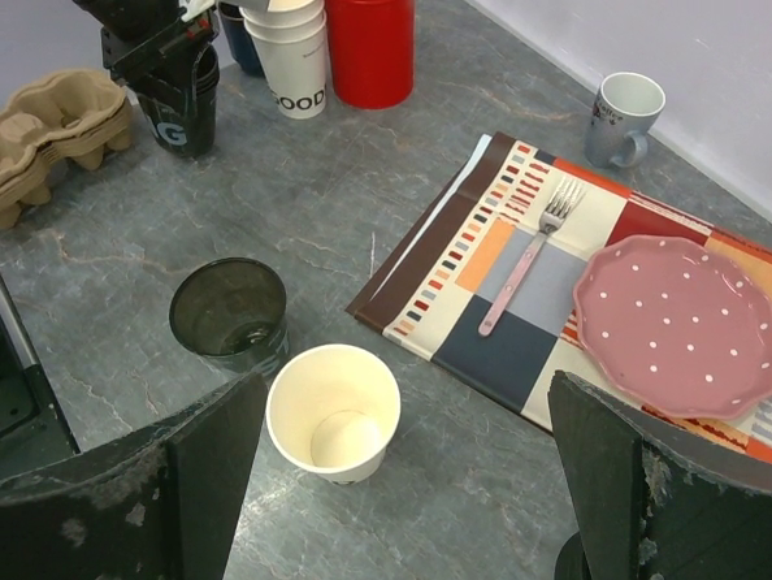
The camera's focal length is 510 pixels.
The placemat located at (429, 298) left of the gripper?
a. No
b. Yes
a.
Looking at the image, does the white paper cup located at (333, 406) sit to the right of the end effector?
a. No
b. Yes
a.
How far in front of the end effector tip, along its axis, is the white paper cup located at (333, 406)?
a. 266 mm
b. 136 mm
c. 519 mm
b.
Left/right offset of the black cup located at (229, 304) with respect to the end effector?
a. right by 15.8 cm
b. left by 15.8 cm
b.
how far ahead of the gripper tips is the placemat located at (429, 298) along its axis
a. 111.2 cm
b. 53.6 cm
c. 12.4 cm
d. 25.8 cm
d.
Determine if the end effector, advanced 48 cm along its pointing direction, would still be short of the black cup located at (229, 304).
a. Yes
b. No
b.
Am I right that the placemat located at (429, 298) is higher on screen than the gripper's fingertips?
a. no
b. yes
b.
